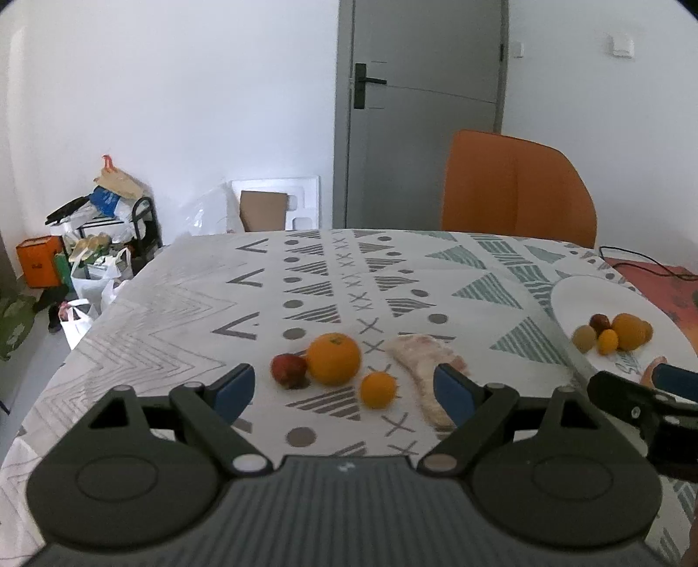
Prompt: Planning a pinch grasp on the small orange fruit seen at (379,386): how wide is it? Give it in mm.
Response: It's about 24 mm across.

Prompt: Before the grasp: does the red fruit seen at (287,369) fit within a 53 mm grip aperture? Yes or no?
Response: Yes.

Prompt: which of the small orange fruit seen at (379,386) and the white plate seen at (578,298) does the camera see from farther away
Response: The white plate sits farther back.

Prompt: Estimate how far from the lens the red fruit seen at (287,369) is. Give it in mm.
Response: 218 mm, roughly.

